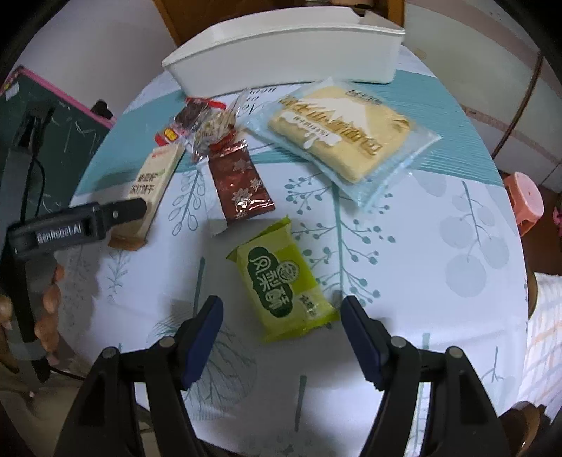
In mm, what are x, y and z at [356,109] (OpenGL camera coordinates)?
(65, 115, -152)

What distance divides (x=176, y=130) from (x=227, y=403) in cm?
28.1

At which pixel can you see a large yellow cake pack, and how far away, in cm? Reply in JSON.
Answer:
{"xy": [341, 130], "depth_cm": 14.1}

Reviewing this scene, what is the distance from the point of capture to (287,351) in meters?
0.123

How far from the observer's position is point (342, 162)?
13.6 cm

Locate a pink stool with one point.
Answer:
(527,197)

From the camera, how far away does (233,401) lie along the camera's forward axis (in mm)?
114

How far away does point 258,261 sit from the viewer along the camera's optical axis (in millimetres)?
129

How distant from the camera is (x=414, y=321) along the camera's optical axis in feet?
0.374

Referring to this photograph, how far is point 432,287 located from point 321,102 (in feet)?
0.580

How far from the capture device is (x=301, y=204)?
0.519ft

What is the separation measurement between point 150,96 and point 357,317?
0.543 m

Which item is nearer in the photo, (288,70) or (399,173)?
(399,173)

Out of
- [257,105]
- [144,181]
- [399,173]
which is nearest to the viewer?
[399,173]

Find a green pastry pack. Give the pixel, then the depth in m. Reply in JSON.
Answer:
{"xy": [281, 278], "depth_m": 0.124}

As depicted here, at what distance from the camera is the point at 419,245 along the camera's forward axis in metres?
0.130

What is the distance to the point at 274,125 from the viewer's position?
0.170 metres

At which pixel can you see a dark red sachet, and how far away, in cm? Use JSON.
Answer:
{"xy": [239, 183], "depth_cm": 16.0}

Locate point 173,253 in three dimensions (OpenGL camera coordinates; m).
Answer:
(-0.091, -0.009, -0.165)

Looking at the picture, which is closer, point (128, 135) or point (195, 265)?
point (195, 265)

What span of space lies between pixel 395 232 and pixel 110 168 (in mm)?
387
